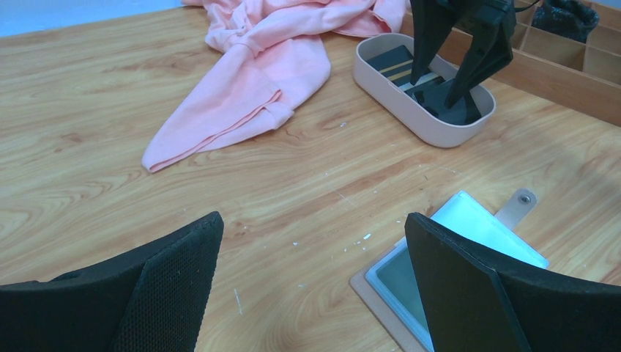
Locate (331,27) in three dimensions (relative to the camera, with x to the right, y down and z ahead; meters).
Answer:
(0.023, -0.229, 0.477)

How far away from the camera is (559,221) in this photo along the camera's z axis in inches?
13.24

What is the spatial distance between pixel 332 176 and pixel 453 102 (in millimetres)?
164

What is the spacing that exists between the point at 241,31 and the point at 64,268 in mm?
343

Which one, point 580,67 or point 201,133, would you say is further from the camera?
point 580,67

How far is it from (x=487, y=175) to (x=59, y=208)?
45.3 centimetres

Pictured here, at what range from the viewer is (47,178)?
320 millimetres

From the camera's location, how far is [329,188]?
34.0 cm

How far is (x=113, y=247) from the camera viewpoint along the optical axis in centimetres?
28.4

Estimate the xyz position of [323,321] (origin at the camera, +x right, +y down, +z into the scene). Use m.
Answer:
(0.006, 0.118, 0.261)

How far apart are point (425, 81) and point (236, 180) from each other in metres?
0.279

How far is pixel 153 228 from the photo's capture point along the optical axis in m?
0.298

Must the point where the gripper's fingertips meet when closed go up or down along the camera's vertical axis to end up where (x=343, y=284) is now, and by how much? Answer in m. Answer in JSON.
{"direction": "down", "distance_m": 0.075}

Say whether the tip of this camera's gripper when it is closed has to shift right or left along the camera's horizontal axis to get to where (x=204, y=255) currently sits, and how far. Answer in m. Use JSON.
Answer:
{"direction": "left", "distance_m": 0.044}

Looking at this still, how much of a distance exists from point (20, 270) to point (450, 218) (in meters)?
0.386

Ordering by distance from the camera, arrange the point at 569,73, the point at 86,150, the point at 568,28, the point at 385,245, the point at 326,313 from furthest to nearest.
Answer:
the point at 568,28
the point at 569,73
the point at 86,150
the point at 385,245
the point at 326,313

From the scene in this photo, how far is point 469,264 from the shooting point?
89 millimetres

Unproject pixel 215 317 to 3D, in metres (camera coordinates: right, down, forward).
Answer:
(-0.082, 0.113, 0.257)

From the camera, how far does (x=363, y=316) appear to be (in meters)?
0.266

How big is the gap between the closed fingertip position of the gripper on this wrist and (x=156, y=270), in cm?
7.6

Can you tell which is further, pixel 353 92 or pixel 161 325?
pixel 353 92

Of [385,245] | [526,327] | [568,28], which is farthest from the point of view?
[568,28]

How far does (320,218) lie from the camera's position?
31.7cm

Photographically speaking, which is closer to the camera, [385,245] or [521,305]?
[521,305]

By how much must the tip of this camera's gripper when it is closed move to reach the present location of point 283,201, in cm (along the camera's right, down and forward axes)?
(-3.2, 0.4, 17.6)

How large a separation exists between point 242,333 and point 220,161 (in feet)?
0.585

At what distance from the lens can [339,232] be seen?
310mm
